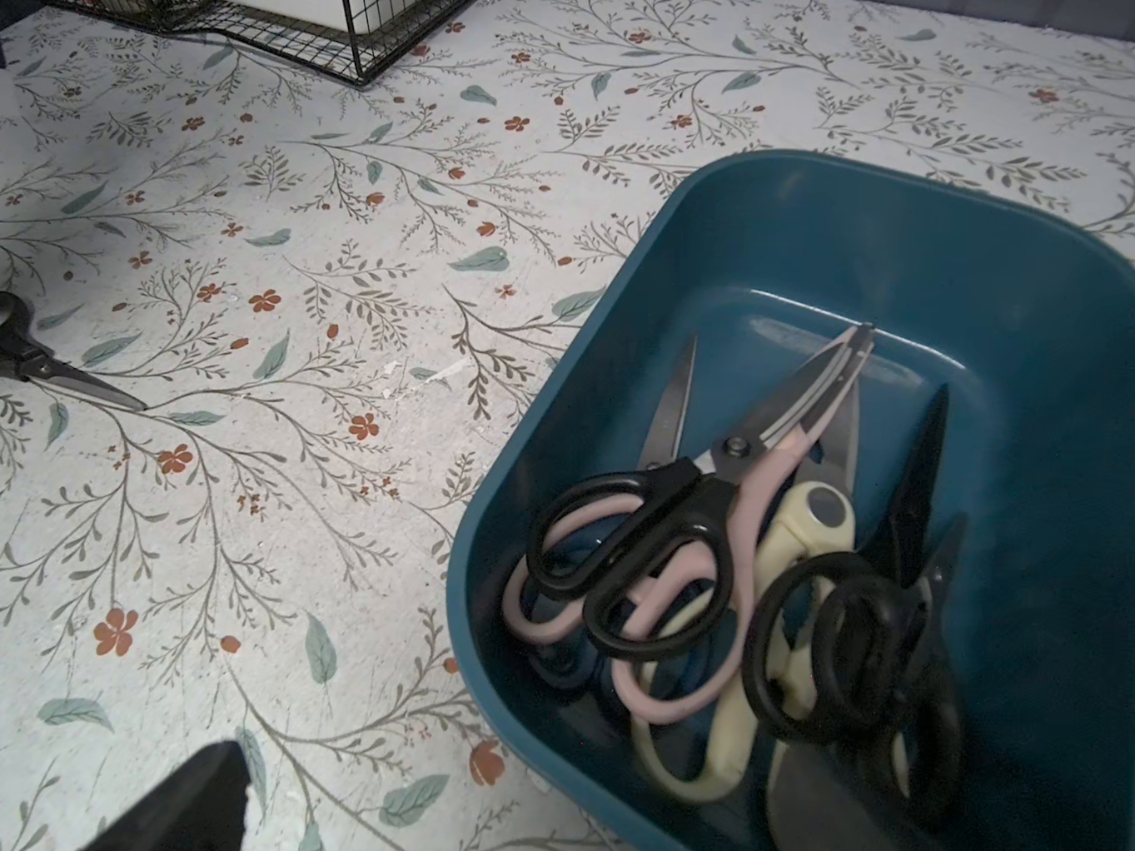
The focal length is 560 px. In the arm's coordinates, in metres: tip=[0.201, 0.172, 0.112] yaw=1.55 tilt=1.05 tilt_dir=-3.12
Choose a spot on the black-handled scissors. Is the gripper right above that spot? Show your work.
Black-handled scissors: at (883, 667)
Spot straight below the gripper: (541, 814)
Error right in the image ≈ 0.103 m
Error up in the image ≈ 0.034 m
Image right, in the arm's axes = (cos(yaw), sin(yaw)) = (cos(1.55), sin(1.55)) = (0.021, 1.000)
Image up, in the arm's axes = (-sin(yaw), cos(yaw)) = (-1.000, 0.021)
Move = error right × image right + error up × image up = 0.103 × (0.021, 1.000) + 0.034 × (-1.000, 0.021) = (-0.032, 0.104) m
Target = tip + move = (0.201, 0.172) + (-0.032, 0.104) = (0.169, 0.276) m
Distance to move = √((-0.032)² + 0.104²) = 0.109 m
Lined up (within 0.02 m)? 0.109 ≥ 0.02, so no
